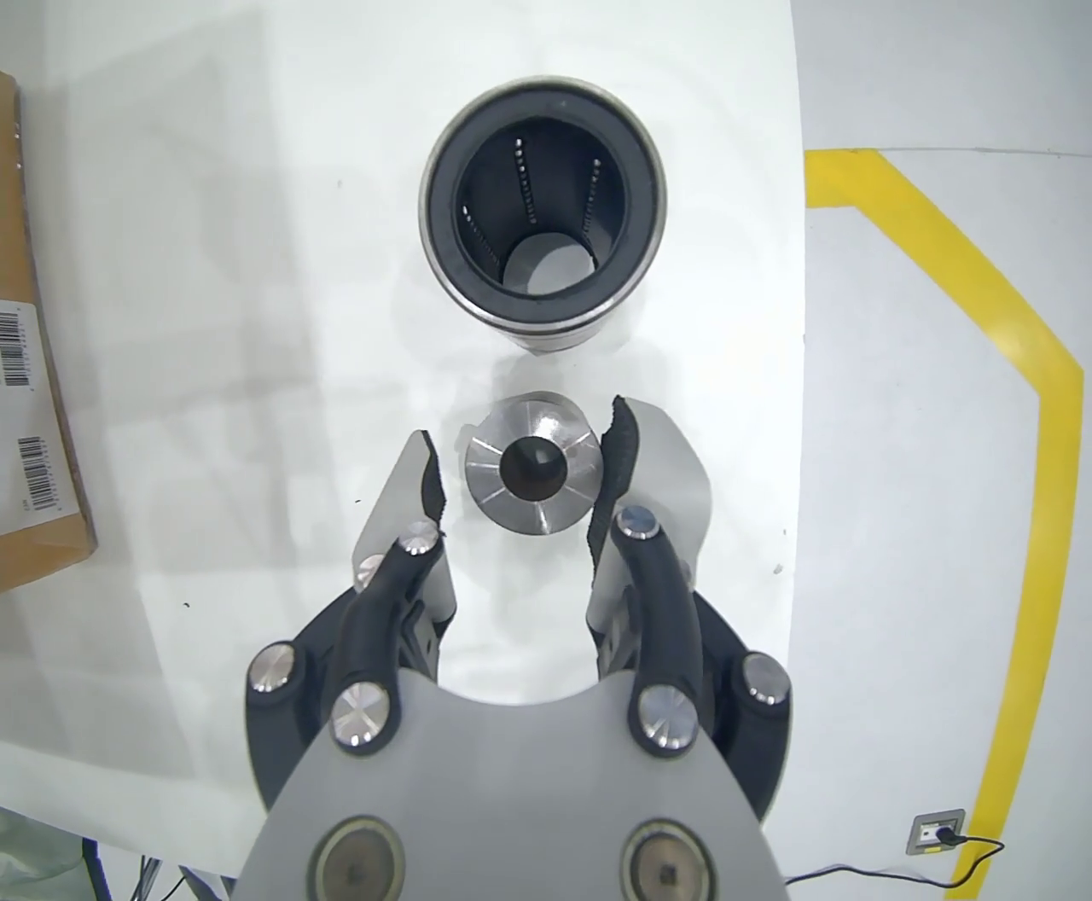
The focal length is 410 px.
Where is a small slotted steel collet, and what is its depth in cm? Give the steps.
Pixel: (528, 477)
Edges: (464, 463), (601, 463)
Span in the image = 601 - 464 = 137 px
Real span: about 3.6 cm
Distance from the camera = focal length * real span / span in the image = 410 * 3.6 / 137 = 10.8 cm
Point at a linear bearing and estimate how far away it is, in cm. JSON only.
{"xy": [542, 212], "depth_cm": 12.6}
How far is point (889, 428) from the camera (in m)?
0.668
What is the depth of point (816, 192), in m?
0.640
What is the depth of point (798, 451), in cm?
14.7
